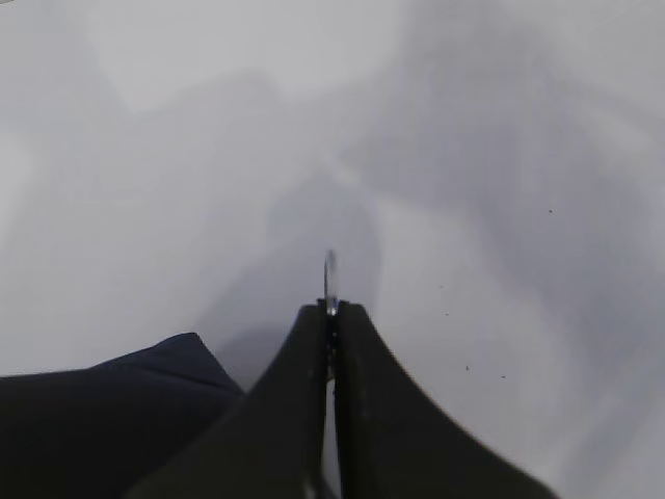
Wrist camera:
**Question:** Pixel (448, 200): more than 0.4 metres from the lens or not?
**Answer:** No

**Question:** How far off is pixel (294, 225) from whoever took this picture in meters? Roughly is fine. Tell me briefly.
**Answer:** Pixel (294, 225) is at a depth of 0.30 metres.

**Question:** What's the z-distance of pixel (342, 351) from the camera in meters? Roughly is fine. Tell me briefly.
**Answer:** The estimated depth of pixel (342, 351) from the camera is 0.10 metres.

